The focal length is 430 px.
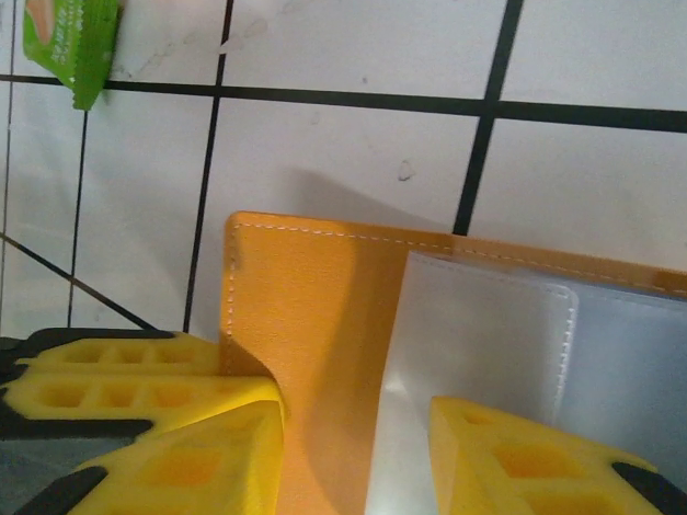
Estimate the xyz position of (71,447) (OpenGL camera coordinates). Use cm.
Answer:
(-5.5, -3.8, -8.6)

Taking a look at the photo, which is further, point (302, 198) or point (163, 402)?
point (302, 198)

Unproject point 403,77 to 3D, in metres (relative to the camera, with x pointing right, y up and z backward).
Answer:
(0.016, 0.047, -0.113)

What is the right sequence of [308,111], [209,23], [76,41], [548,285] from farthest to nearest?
[76,41], [209,23], [308,111], [548,285]

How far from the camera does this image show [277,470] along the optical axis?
0.298 ft

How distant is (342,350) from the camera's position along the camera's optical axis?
114 mm

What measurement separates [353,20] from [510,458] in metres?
0.115

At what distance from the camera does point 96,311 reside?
213mm

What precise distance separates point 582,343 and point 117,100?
0.205 m

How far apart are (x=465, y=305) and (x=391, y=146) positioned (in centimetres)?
4.8

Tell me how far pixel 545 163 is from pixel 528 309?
0.033 meters

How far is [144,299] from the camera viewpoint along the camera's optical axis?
0.615 ft

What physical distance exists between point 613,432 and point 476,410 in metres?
0.025

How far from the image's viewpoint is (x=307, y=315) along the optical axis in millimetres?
114

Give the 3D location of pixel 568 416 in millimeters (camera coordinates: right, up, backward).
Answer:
(43, -30, -81)

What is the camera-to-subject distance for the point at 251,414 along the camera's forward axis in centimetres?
8.2

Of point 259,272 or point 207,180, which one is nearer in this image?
point 259,272

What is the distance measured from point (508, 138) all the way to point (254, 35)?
93 millimetres

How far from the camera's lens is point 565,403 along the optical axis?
82mm

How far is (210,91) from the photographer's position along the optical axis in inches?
6.20

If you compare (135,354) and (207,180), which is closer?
(135,354)

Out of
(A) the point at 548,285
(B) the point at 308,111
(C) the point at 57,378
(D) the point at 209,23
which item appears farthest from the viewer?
(D) the point at 209,23

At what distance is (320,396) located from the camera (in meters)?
0.116
